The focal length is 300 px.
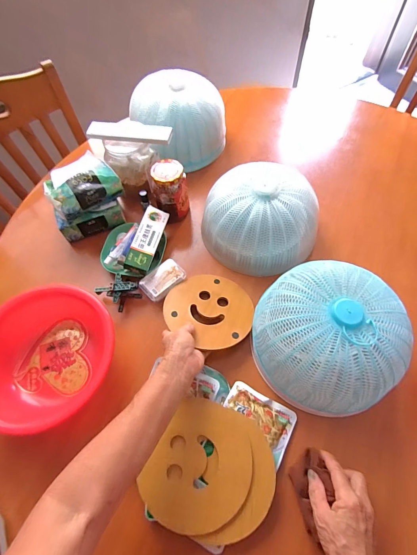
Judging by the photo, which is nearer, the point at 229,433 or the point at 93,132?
the point at 229,433

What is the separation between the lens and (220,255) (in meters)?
0.603

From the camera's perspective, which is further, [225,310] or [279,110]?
[279,110]

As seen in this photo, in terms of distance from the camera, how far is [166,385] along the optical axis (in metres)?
0.391

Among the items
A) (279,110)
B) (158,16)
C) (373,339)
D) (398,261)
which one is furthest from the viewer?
(158,16)

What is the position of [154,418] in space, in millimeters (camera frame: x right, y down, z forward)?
(-66, 172, 365)

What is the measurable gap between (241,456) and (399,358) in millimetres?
262

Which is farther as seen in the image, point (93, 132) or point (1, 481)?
point (93, 132)

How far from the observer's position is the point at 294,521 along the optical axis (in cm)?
41.4

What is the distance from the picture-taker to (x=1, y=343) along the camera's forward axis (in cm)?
51.4

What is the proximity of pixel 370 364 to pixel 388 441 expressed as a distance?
15.9 centimetres

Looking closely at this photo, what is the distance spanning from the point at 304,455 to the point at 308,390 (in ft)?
0.336

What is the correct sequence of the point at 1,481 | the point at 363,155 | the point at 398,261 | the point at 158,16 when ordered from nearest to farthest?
the point at 1,481
the point at 398,261
the point at 363,155
the point at 158,16

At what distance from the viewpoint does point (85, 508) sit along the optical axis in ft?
0.942

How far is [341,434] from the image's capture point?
1.544ft

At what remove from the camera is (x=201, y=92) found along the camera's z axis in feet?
2.286

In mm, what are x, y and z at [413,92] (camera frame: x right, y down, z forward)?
(738, -668, 1083)

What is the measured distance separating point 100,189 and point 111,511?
530mm

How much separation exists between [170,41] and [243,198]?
6.780 feet

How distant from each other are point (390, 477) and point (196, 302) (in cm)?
39.5

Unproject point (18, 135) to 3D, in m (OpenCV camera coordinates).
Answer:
(-0.527, -0.395, 0.833)

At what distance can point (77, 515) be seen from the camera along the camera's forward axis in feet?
0.925

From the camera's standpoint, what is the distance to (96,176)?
0.609 m
